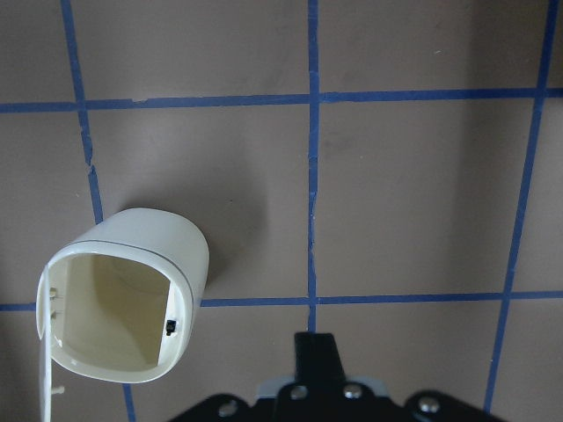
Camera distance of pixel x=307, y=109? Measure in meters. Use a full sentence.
The z-distance from the camera to pixel x=307, y=109 is 0.425 m.
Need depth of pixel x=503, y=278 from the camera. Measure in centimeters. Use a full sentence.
The camera is separated from pixel x=503, y=278 by 48.7 cm.
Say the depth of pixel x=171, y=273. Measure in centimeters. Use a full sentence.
From the lens, pixel x=171, y=273 is about 33.6 cm away.
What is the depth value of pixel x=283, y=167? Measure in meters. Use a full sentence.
The distance from the camera to pixel x=283, y=167 is 0.444 m.
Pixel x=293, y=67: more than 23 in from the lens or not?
No.
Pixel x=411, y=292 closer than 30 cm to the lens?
No.
